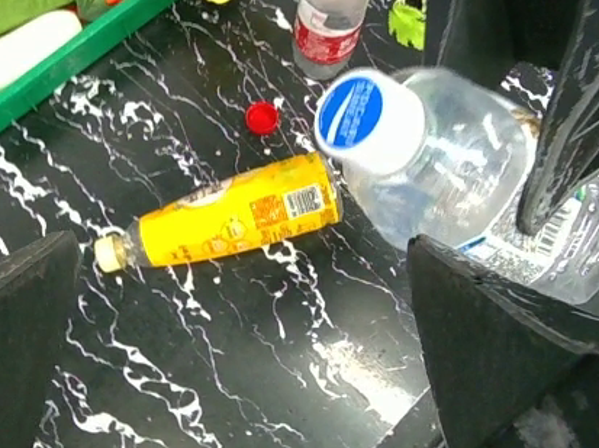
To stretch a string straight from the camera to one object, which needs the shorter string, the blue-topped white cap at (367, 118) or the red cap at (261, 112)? The blue-topped white cap.
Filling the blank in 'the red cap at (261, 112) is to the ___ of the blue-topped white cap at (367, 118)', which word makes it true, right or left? Left.
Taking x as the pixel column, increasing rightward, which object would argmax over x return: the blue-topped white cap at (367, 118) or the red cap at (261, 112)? The blue-topped white cap.
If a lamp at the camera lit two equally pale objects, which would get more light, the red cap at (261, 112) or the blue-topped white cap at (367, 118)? The blue-topped white cap.
